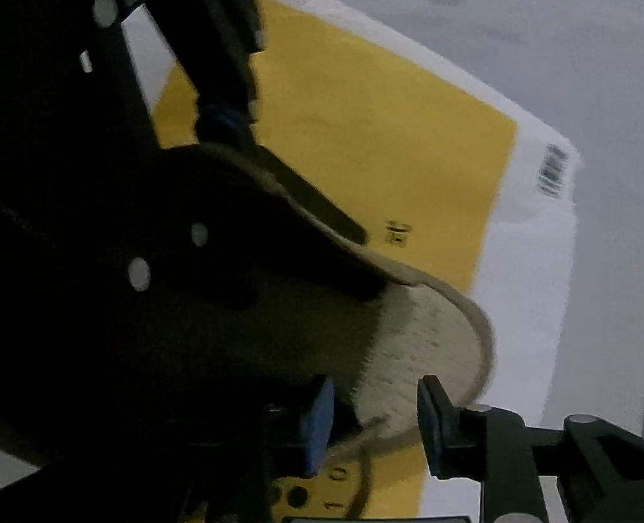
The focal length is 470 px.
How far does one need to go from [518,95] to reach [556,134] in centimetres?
4.0

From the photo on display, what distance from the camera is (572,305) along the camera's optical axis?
0.302m

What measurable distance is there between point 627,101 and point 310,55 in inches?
13.16

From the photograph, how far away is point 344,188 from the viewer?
0.242 meters

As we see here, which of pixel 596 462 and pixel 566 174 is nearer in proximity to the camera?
pixel 596 462

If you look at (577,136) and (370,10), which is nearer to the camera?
(370,10)

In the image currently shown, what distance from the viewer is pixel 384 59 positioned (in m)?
0.239

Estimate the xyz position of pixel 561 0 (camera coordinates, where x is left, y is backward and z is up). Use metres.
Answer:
(-0.200, -0.332, 0.231)

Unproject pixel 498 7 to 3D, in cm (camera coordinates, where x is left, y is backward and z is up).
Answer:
(-12.3, -29.6, 18.7)

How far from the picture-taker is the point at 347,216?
0.790 feet

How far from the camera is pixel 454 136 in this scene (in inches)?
10.18

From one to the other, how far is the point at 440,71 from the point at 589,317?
23.4 centimetres

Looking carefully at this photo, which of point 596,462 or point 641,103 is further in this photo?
point 641,103

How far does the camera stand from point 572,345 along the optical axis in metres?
0.331

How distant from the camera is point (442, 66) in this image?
0.252 meters

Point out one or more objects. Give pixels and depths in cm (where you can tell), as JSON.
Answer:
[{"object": "mailer", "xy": [376, 129], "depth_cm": 24.4}, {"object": "brown lace", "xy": [367, 439]}]

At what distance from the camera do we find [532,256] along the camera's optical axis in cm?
28.9

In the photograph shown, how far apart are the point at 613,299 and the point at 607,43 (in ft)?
0.804
